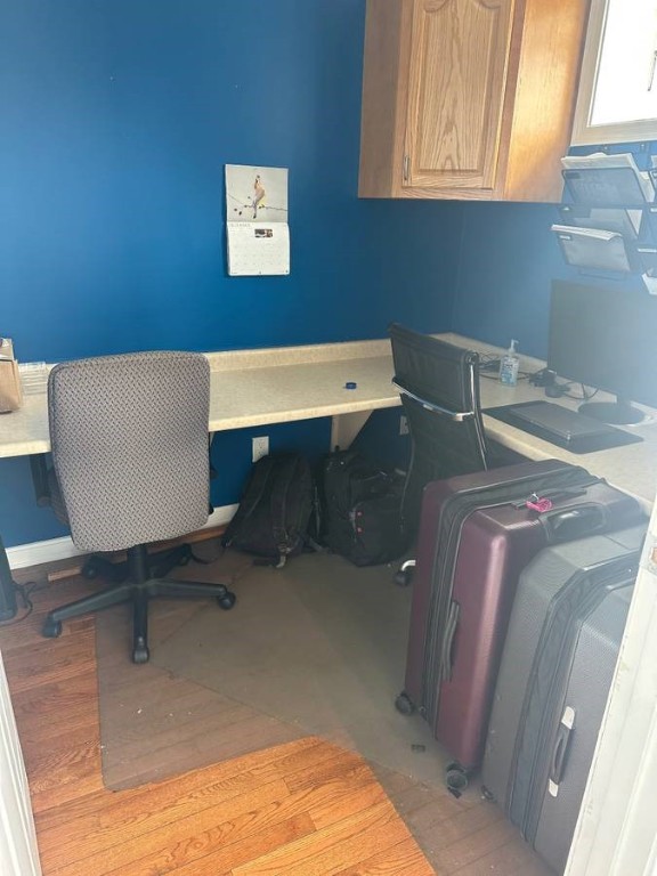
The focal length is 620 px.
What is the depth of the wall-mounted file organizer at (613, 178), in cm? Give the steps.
Edges: (563, 180), (651, 181)
Real size ≈ 27.1 cm
Size in the image = √((651 − 563)² + (181 − 180)²) = 88 px
Depth = focal length × real size / size in the image = 620 × 27.1 / 88 = 190.9 cm
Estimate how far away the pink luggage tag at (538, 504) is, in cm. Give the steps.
Edges: (524, 504), (552, 504)
Real size ≈ 7.1 cm
Size in the image = 552 − 524 = 28 px
Depth = focal length × real size / size in the image = 620 × 7.1 / 28 = 157.2 cm
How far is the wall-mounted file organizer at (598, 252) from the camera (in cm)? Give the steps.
Edges: (551, 227), (635, 269)
Real size ≈ 31.7 cm
Size in the image = √((635 − 551)² + (269 − 227)²) = 94 px
Depth = focal length × real size / size in the image = 620 × 31.7 / 94 = 209.1 cm
